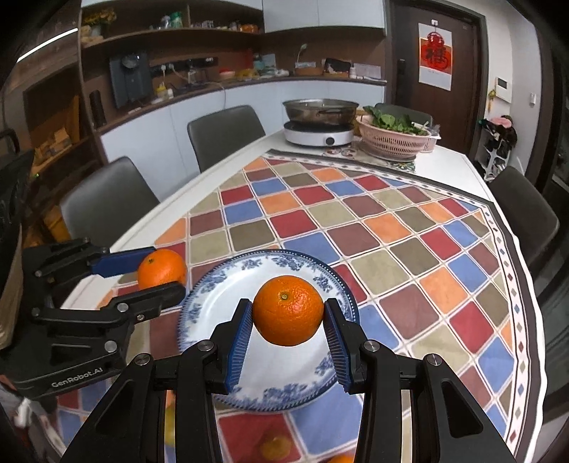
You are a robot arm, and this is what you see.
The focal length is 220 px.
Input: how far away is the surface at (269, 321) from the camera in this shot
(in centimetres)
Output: 10.3 centimetres.
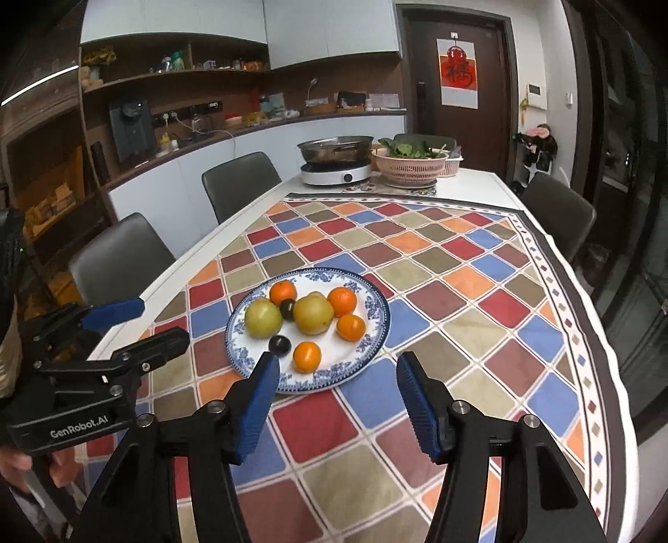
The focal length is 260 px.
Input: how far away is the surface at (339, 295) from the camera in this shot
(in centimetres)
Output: 32.6 centimetres.
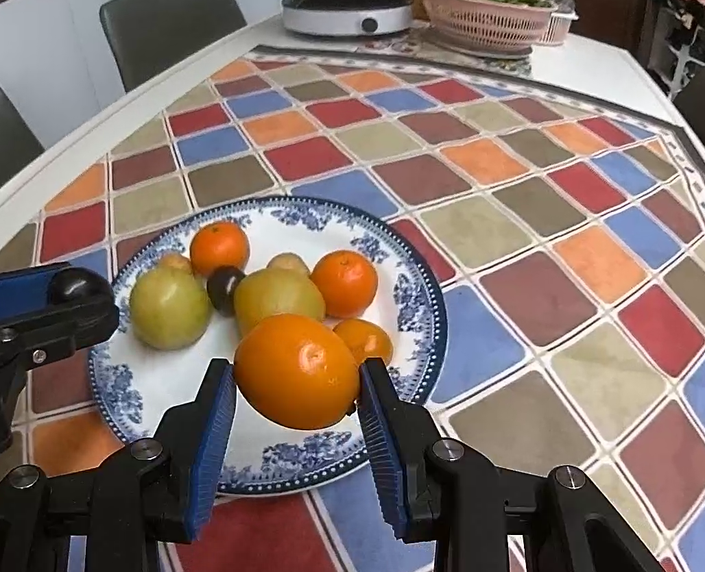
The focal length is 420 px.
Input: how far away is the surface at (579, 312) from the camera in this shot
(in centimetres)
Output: 26.1 centimetres.
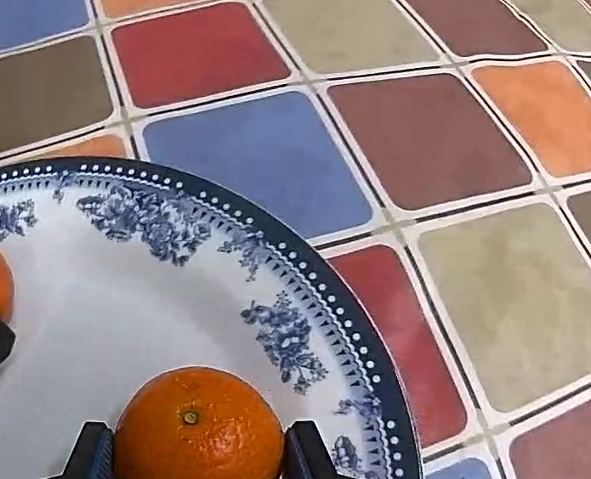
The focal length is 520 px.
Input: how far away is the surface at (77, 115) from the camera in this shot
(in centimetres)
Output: 19.7 centimetres.
